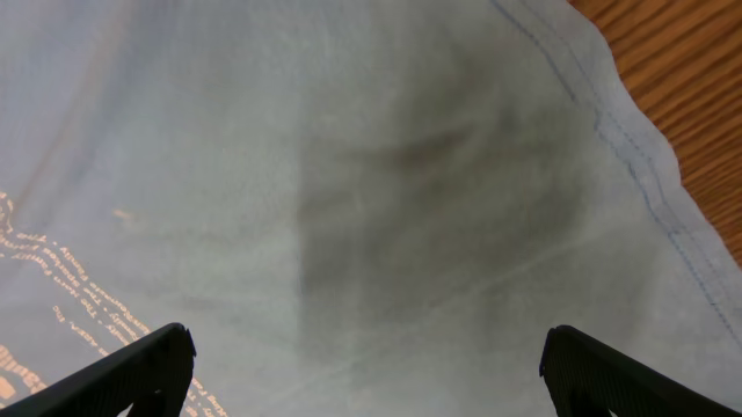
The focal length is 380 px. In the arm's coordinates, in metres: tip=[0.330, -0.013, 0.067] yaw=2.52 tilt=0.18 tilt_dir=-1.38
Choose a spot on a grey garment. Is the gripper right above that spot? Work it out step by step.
Grey garment: pixel (356, 181)
Going straight down, the gripper lands at: (390, 235)
Error right in the picture: about -0.015 m
Error up in the picture: about 0.023 m
Picture right, in the arm's axes = (cos(yaw), sin(yaw)) = (cos(2.52), sin(2.52)) = (-0.813, 0.582)
Picture up, in the arm's axes = (-sin(yaw), cos(yaw)) = (-0.582, -0.813)
Move = error right * picture right + error up * picture up = -0.015 * (-0.813, 0.582) + 0.023 * (-0.582, -0.813) = (-0.001, -0.027) m
New position = tip + move = (0.330, -0.013) + (-0.001, -0.027) = (0.329, -0.040) m
Distance to move = sqrt((-0.001)^2 + (-0.027)^2) = 0.027 m
Lined up (within 0.02 m)? 0.027 >= 0.02, so no
